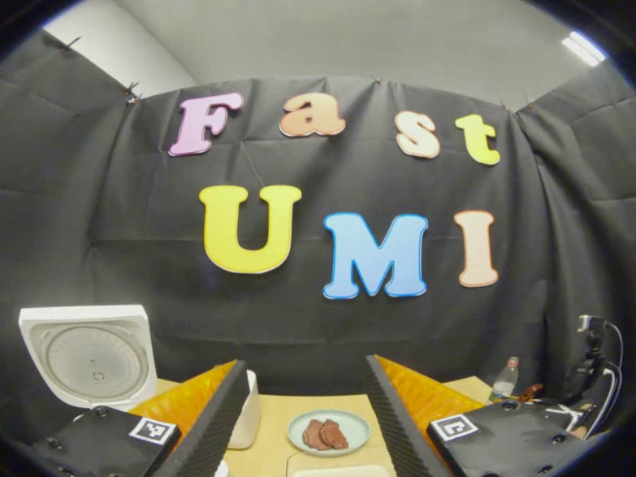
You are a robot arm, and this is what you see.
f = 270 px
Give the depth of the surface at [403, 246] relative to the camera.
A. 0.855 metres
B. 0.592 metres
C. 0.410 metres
A.
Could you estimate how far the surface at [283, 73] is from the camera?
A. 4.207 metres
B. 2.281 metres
B.
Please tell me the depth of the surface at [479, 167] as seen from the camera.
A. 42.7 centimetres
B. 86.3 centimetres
B.
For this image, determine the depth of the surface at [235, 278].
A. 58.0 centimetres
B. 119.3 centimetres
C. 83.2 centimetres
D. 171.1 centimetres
C.
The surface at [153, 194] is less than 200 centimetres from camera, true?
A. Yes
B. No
A.
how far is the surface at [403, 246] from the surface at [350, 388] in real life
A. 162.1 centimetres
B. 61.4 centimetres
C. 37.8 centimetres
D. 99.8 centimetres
B.
